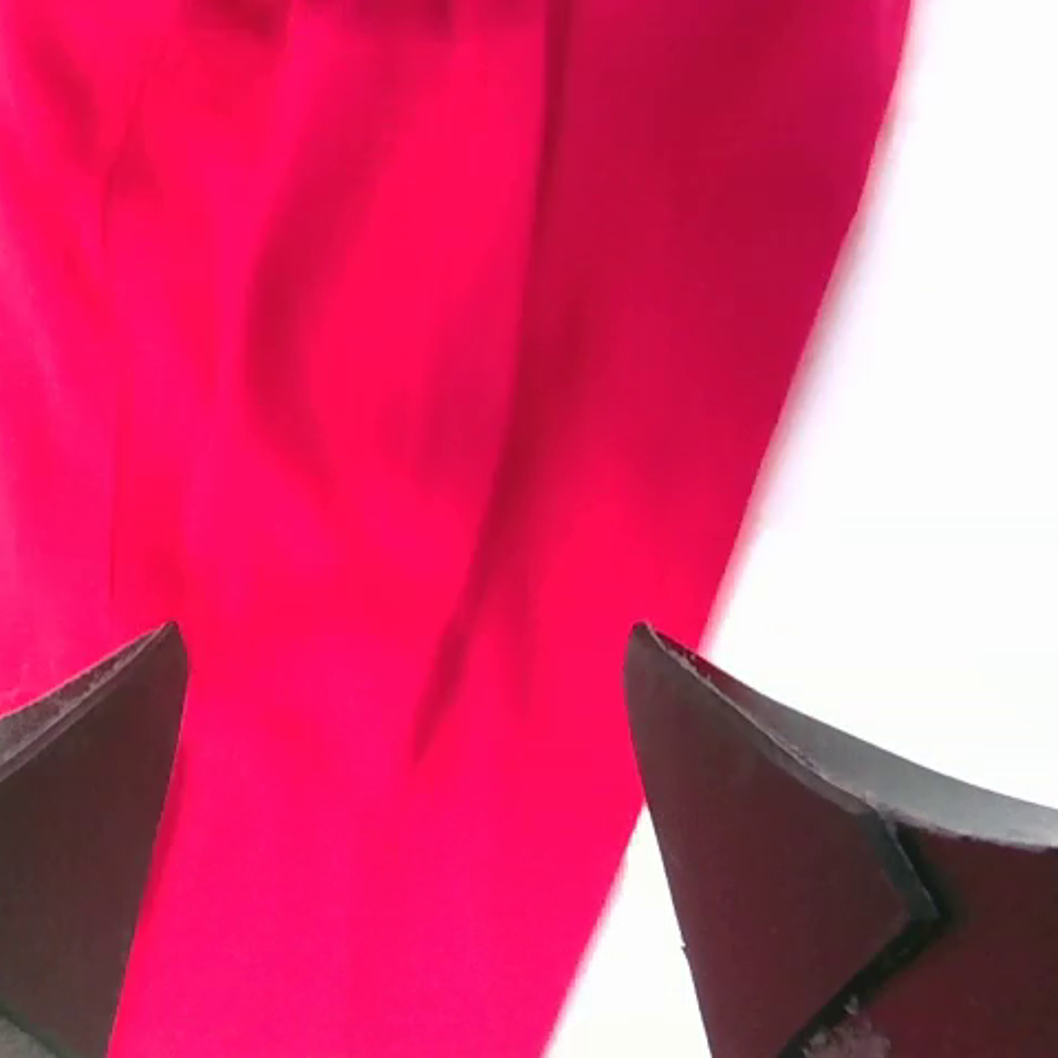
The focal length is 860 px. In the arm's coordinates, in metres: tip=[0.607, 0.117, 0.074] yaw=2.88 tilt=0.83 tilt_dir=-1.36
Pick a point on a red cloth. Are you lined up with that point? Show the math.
Red cloth: at (400, 309)
Spot straight below the gripper: (502, 593)
Gap right in the image ≈ -0.022 m
Gap up in the image ≈ 0.062 m
Image right, in the arm's axes = (cos(yaw), sin(yaw)) = (cos(2.88), sin(2.88)) = (-0.966, 0.259)
Image up, in the arm's axes = (-sin(yaw), cos(yaw)) = (-0.259, -0.966)
Move = gap right × image right + gap up × image up = -0.022 × (-0.966, 0.259) + 0.062 × (-0.259, -0.966) = (0.005, -0.066) m
Goal = tip + move = (0.607, 0.117) + (0.005, -0.066) = (0.612, 0.051) m
Distance to move = √(0.005² + (-0.066)²) = 0.066 m
Lined up (within 0.02 m)? 0.066 ≥ 0.02, so no
